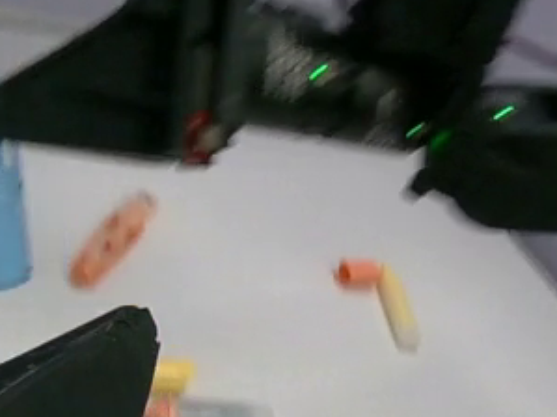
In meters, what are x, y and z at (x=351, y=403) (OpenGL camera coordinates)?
(0.059, -0.158, -0.584)

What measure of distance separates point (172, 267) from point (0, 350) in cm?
15.6

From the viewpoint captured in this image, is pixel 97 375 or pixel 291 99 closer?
pixel 97 375

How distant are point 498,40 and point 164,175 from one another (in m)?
0.422

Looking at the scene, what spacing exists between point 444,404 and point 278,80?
41.0 centimetres

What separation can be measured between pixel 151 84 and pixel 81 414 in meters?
0.209

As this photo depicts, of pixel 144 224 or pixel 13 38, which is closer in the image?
pixel 144 224

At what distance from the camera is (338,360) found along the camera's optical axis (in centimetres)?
61.4

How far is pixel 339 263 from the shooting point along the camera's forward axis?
0.699 metres

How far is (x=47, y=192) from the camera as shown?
24.01 inches

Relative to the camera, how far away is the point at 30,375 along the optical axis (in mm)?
110

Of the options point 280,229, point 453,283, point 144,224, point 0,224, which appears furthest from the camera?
point 453,283

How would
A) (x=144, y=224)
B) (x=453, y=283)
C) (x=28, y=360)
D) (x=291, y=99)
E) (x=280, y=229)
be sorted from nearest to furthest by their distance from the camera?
1. (x=28, y=360)
2. (x=291, y=99)
3. (x=144, y=224)
4. (x=280, y=229)
5. (x=453, y=283)

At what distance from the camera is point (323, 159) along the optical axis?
0.841 meters

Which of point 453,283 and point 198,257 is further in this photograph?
point 453,283

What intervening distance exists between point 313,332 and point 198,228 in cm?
13.7

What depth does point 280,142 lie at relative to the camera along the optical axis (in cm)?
82.2

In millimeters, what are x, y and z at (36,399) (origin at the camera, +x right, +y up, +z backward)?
(-34, -27, -108)

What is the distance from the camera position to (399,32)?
12.65 inches

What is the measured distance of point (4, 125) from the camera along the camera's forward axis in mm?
298

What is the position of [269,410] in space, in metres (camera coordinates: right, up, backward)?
(-0.006, -0.149, -0.538)

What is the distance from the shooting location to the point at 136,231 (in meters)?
0.611

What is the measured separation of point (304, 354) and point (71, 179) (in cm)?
23.9
